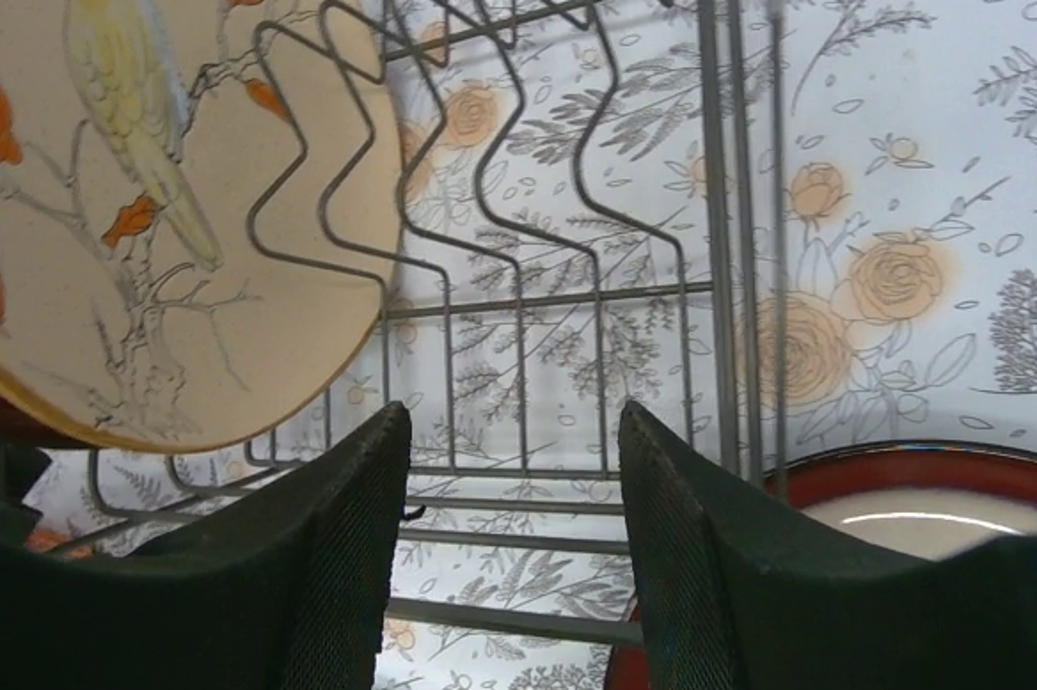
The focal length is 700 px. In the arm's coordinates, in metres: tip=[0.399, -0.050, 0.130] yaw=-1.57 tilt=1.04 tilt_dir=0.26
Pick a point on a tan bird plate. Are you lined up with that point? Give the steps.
Tan bird plate: at (121, 132)
Going straight down, the gripper lands at: (643, 412)
Error right in the picture ≈ -0.126 m
Error up in the picture ≈ 0.083 m
Picture right, in the arm's axes = (cos(yaw), sin(yaw)) = (cos(-1.57), sin(-1.57)) = (0.001, -1.000)
Picture up, in the arm's axes = (-sin(yaw), cos(yaw)) = (1.000, 0.001)
Move = error right * picture right + error up * picture up = -0.126 * (0.001, -1.000) + 0.083 * (1.000, 0.001) = (0.083, 0.126) m
Target = tip + move = (0.399, -0.050) + (0.083, 0.126) = (0.482, 0.076) m
Length of the move = sqrt(0.083^2 + 0.126^2) = 0.151 m
Lined up (within 0.02 m)? 0.151 >= 0.02, so no
